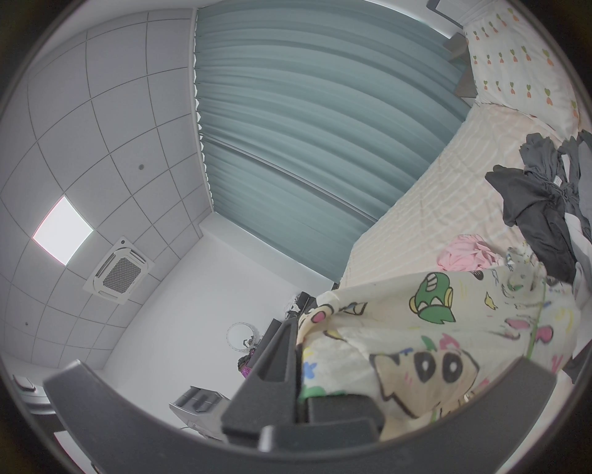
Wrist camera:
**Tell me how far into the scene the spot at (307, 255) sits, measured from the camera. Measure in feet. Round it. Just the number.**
9

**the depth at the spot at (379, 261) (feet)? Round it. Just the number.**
3

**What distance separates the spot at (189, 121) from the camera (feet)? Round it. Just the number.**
5

